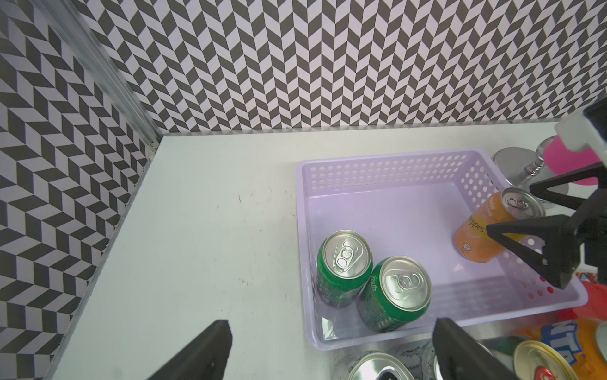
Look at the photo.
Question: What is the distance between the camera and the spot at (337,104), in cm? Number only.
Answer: 51.8

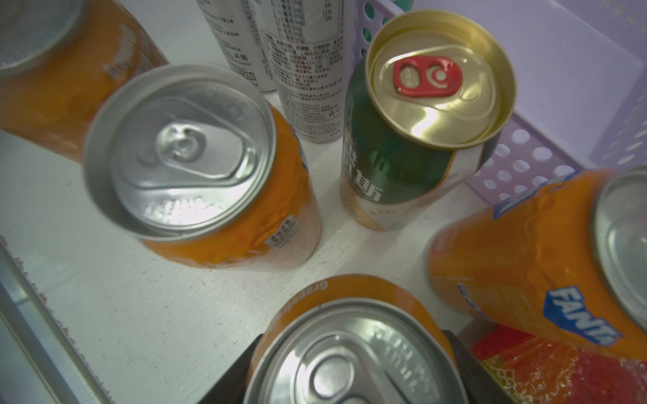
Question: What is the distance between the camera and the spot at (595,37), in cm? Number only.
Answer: 23.6

